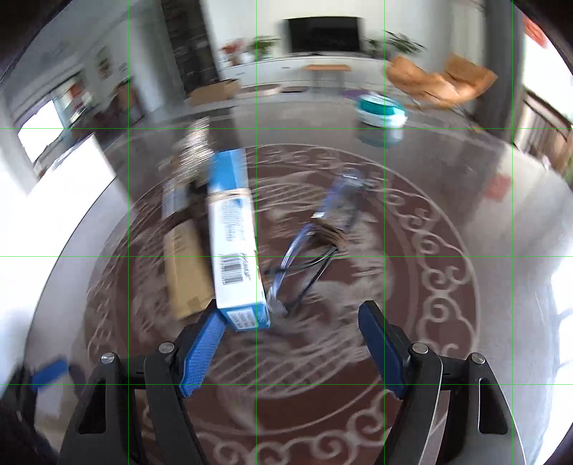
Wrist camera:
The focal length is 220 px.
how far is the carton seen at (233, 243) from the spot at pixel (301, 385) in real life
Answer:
roughly 86 millimetres
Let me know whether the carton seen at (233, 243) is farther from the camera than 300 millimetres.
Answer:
no
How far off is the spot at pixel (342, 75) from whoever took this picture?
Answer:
roughly 1907 millimetres
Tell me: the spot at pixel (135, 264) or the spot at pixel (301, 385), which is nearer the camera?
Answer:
the spot at pixel (301, 385)
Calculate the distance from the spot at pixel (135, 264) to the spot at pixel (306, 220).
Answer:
roughly 154 millimetres
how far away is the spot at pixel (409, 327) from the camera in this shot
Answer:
roughly 107 millimetres
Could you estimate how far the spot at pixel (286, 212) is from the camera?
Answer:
roughly 172 millimetres
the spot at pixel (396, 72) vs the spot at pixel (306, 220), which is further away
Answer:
the spot at pixel (396, 72)
